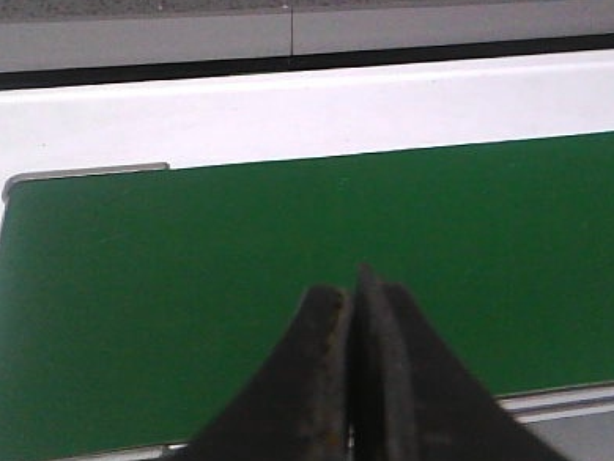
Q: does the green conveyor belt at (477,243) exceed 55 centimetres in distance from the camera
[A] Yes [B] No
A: B
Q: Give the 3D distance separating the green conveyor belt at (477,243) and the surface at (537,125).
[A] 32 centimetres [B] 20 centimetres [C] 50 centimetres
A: B
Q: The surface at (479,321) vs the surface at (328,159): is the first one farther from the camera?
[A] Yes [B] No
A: B
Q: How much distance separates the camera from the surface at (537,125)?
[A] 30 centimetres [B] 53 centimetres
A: B
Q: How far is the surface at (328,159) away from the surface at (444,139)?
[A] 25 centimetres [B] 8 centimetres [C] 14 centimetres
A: C
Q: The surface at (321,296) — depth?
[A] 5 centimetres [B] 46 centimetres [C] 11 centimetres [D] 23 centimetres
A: C
